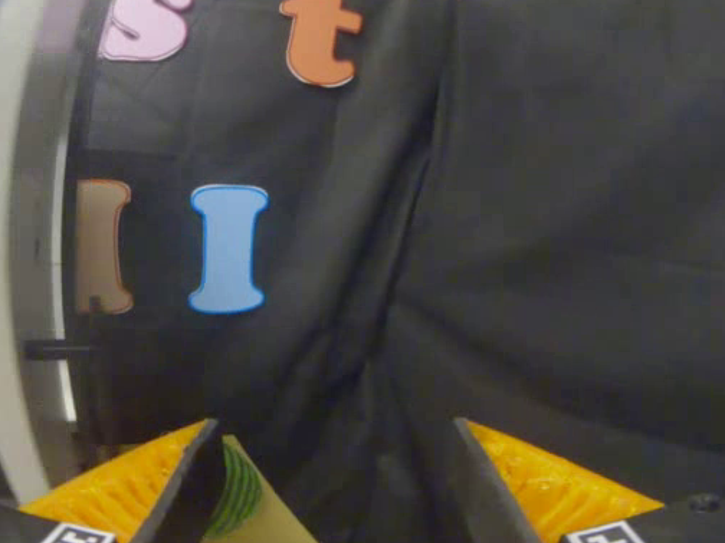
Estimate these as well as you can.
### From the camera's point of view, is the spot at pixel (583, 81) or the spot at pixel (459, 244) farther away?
the spot at pixel (459, 244)

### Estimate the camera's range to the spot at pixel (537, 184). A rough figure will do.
0.73 metres

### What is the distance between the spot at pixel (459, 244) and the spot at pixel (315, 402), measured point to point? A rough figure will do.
0.53 metres

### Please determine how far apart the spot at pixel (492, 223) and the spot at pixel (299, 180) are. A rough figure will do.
0.37 metres

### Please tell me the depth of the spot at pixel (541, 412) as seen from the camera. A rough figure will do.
0.72 metres

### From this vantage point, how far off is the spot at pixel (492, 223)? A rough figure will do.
0.81 metres

